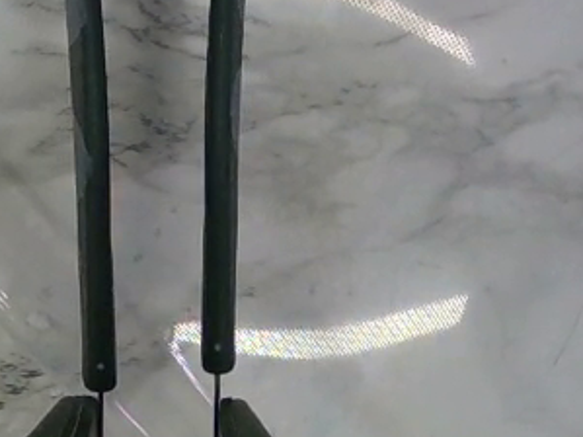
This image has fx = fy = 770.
### between the surface at (63, 45) and the surface at (381, 250) which is further from camera
(1) the surface at (63, 45) (2) the surface at (381, 250)
(2) the surface at (381, 250)

### How far off is the surface at (14, 53) from whoever took this picture?
(1) 20.8 inches (2) 6.3 inches (3) 14.0 inches (4) 9.3 inches
(2) 6.3 inches

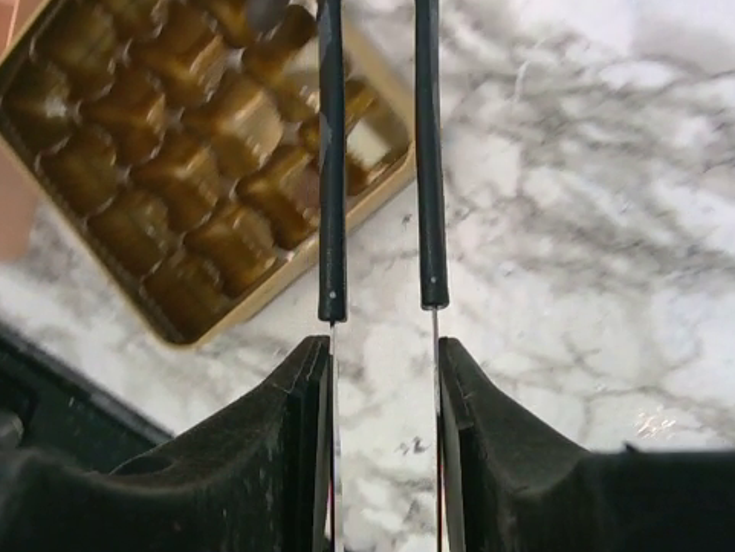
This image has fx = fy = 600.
### between the surface at (382, 519) and the surface at (243, 155) which is further from camera
(1) the surface at (243, 155) (2) the surface at (382, 519)
(2) the surface at (382, 519)

### How far off is the surface at (208, 239) from whoever took this picture?
(1) 18.3 inches (2) 13.0 inches
(2) 13.0 inches

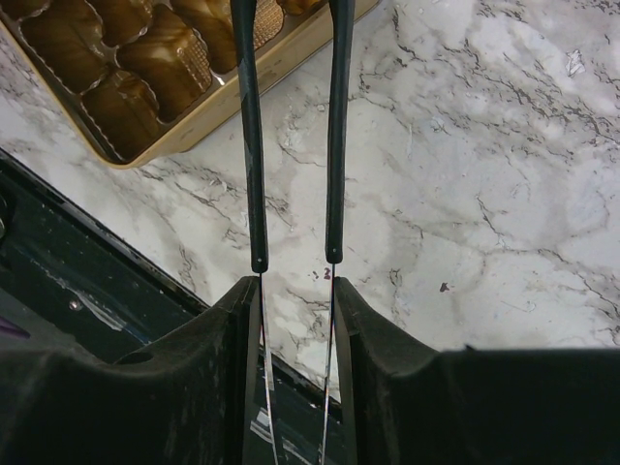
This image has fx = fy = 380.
### between the surface at (81, 158) and the surface at (315, 449) which is further from camera
(1) the surface at (81, 158) (2) the surface at (315, 449)
(2) the surface at (315, 449)

### How far off is the surface at (151, 387) from whoever took this picture?
(1) 3.7 inches (2) 1.9 inches (3) 7.2 inches
(2) 1.9 inches

